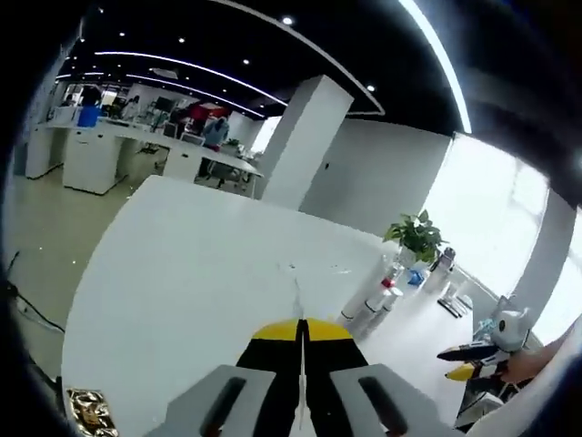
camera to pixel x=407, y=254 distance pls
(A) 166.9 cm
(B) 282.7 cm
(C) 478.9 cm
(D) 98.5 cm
D
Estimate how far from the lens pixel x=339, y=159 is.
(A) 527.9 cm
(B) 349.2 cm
B
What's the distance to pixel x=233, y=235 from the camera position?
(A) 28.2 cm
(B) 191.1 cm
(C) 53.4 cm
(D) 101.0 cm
C
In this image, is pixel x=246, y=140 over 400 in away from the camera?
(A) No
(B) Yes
A
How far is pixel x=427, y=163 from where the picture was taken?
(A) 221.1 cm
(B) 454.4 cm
A
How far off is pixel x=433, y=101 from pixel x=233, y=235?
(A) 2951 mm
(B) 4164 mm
A
